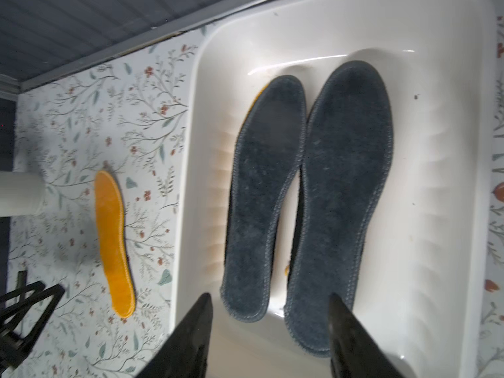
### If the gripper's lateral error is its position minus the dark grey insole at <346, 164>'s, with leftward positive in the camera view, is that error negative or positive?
positive

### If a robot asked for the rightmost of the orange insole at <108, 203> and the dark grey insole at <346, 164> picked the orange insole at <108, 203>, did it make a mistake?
yes

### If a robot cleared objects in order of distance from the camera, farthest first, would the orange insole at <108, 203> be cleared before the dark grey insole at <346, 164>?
yes

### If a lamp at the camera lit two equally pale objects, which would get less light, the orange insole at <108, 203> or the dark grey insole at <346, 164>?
the orange insole

